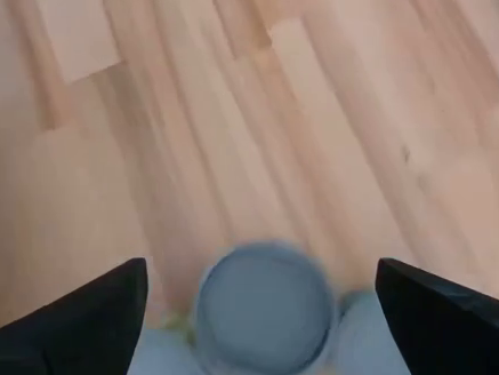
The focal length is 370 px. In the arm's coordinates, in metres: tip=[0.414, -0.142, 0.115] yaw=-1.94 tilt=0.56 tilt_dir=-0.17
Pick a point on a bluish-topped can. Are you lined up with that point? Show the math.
Bluish-topped can: pixel (263, 308)
Going straight down, the gripper lands at: (271, 274)
Error right in the picture: about -0.004 m
Error up in the picture: about -0.015 m
Picture right, in the arm's axes = (cos(yaw), sin(yaw)) = (cos(-1.94), sin(-1.94)) = (-0.361, -0.933)
Picture up, in the arm's axes = (-sin(yaw), cos(yaw)) = (0.933, -0.361)
Move = error right * picture right + error up * picture up = -0.004 * (-0.361, -0.933) + (-0.015) * (0.933, -0.361) = (-0.013, 0.009) m
Target = tip + move = (0.414, -0.142) + (-0.013, 0.009) = (0.401, -0.133) m
Distance to move = sqrt((-0.013)^2 + 0.009^2) = 0.016 m
Lined up (within 0.02 m)? 0.016 < 0.02, so yes
